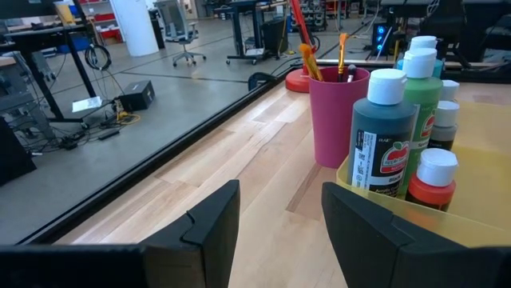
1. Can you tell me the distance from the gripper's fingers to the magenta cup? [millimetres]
The fingertips are 242 millimetres from the magenta cup.
